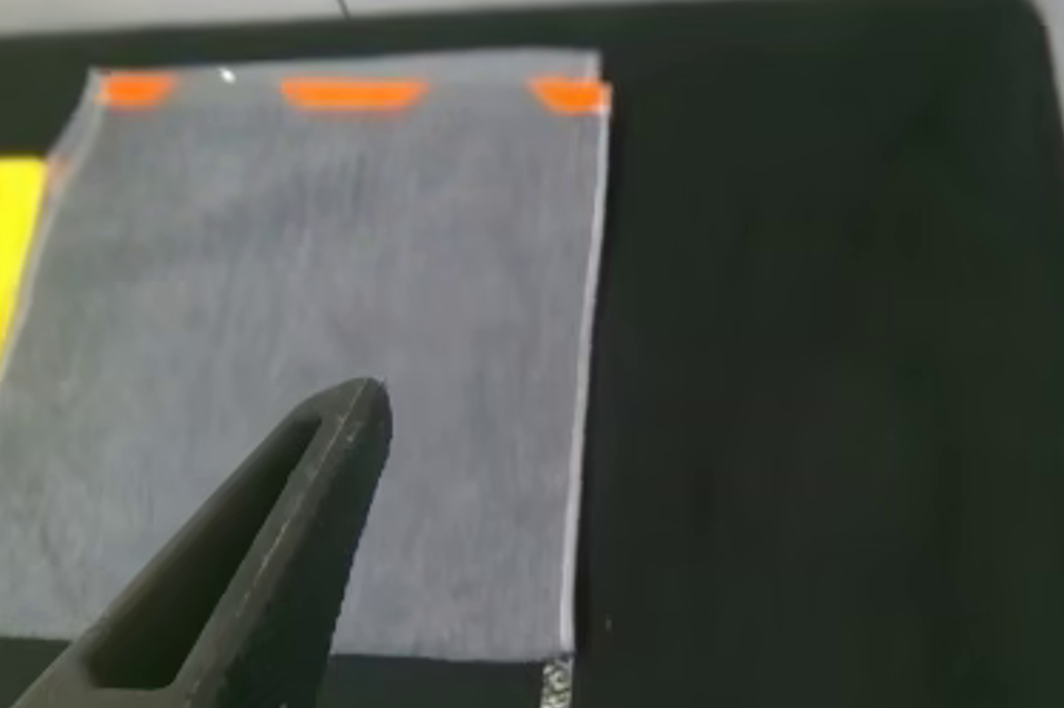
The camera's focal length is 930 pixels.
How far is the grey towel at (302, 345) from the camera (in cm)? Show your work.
Actual size ≈ 32.1 cm
Edge pixels: (15, 330), (584, 360)
Size in the image = sqrt((584 - 15)^2 + (360 - 330)^2) = 570 px
Depth = focal length * actual size / size in the image = 930 * 32.1 / 570 = 52.4 cm
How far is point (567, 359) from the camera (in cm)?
50.0
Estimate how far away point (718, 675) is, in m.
0.444
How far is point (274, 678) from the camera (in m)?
0.088
